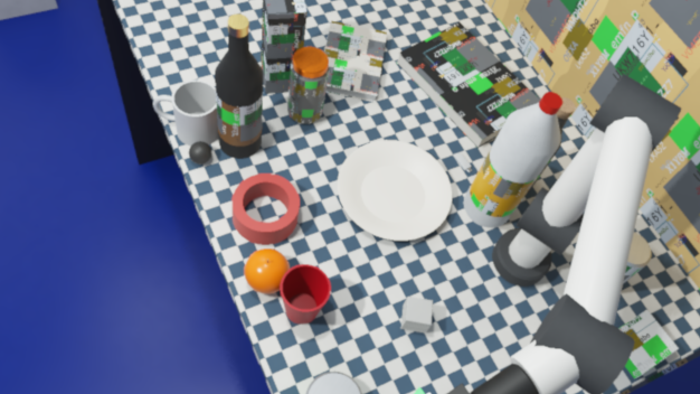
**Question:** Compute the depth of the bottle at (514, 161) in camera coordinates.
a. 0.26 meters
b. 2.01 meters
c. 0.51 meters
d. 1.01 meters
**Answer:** d

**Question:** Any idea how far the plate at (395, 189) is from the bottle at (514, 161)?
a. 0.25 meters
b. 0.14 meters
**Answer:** a

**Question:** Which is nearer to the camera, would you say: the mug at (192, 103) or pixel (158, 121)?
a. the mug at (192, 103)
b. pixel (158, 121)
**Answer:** a

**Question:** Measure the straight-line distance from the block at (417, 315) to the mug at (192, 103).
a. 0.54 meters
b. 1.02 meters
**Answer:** a

